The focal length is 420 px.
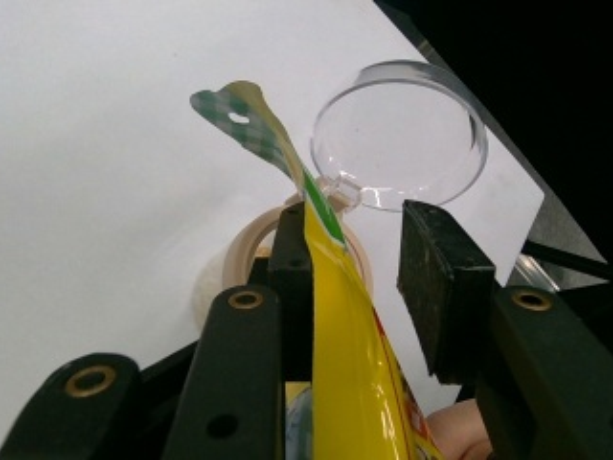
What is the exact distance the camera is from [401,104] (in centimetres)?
17.7

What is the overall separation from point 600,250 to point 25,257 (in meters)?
1.52

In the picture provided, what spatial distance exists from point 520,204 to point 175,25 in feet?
1.25

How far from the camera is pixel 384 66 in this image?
17.1cm

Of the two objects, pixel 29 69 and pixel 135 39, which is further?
pixel 135 39

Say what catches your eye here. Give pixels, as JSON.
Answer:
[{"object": "pale ring", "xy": [244, 238]}]

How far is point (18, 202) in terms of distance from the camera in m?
0.25

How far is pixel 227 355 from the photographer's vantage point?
62 mm

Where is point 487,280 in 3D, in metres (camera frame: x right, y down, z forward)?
(0.034, 0.010, 0.077)

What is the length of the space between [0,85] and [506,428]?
12.54 inches

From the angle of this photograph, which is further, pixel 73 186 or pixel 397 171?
pixel 73 186

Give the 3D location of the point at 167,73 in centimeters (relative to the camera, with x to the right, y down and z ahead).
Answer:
(-10.3, -11.6, 31.1)

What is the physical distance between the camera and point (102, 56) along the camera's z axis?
0.29 meters

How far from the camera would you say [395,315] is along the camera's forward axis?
1.110ft

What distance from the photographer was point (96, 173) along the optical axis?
0.887ft

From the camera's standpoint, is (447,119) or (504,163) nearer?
(447,119)

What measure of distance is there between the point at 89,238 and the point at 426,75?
0.21m

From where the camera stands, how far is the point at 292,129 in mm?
346
